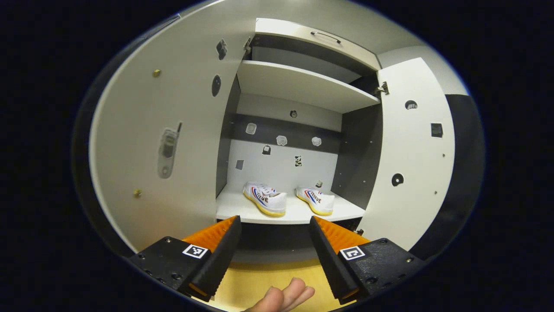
depth of pixel <337, 173> ... 586 mm
distant one of pixel <272, 66>, pixel <348, 74> ... Pixel <348, 74>
pixel <223, 199> depth ... 383 mm
lens-to-pixel <283, 82> distance ... 399 mm
pixel <215, 243> camera distance ... 82 mm
pixel <303, 181> camera distance ... 612 mm
